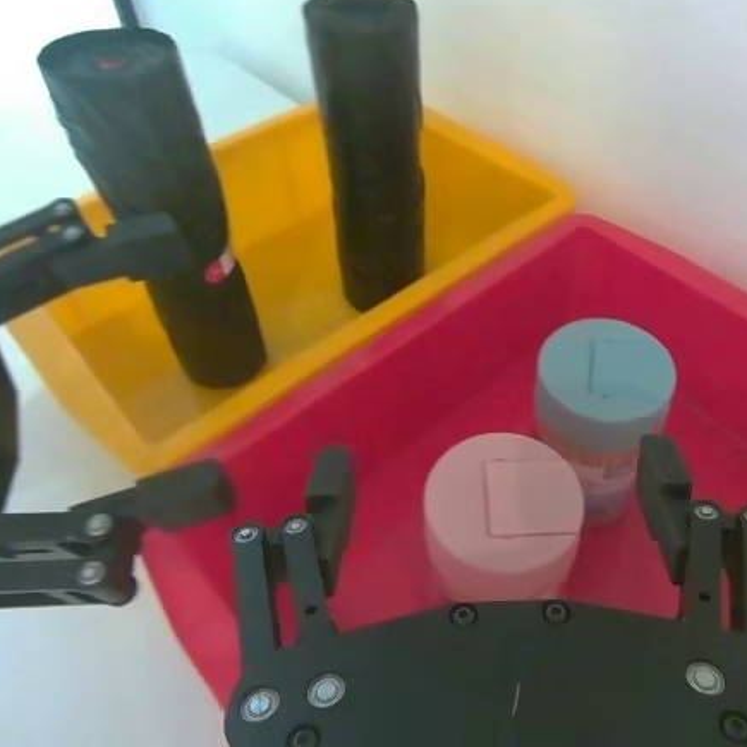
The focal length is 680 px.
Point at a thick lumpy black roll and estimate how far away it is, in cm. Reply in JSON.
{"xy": [359, 30], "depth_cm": 25.7}
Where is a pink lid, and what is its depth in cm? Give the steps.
Position in the image: (502, 497)
Edge pixels: (425, 516), (583, 516)
Span in the image = 583 - 425 = 158 px
Actual span ≈ 4.8 cm
Distance from the camera = focal length × actual span / span in the image = 680 × 4.8 / 158 = 20.7 cm
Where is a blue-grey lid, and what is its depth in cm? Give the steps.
Position in the image: (605, 390)
Edge pixels: (536, 385), (674, 385)
Span in the image = 674 - 536 = 138 px
Actual span ≈ 4.7 cm
Distance from the camera = focal length × actual span / span in the image = 680 × 4.7 / 138 = 23.2 cm
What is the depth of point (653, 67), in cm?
30.9
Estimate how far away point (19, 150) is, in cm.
48.2
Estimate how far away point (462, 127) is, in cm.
38.7
